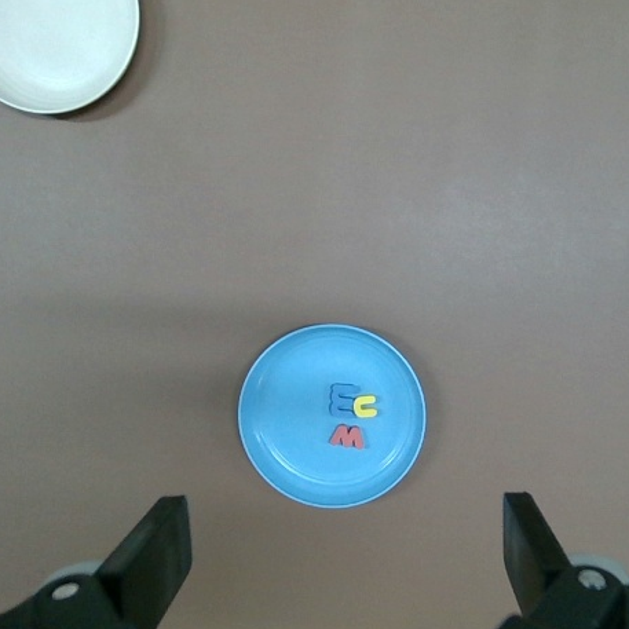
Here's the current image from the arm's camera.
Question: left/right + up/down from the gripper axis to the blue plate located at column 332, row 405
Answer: 4.0 cm to the left, 9.3 cm down

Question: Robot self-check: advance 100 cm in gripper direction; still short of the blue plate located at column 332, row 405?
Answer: no

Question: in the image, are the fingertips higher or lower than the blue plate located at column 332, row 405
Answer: lower

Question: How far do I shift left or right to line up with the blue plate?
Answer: 4.0 cm to the left

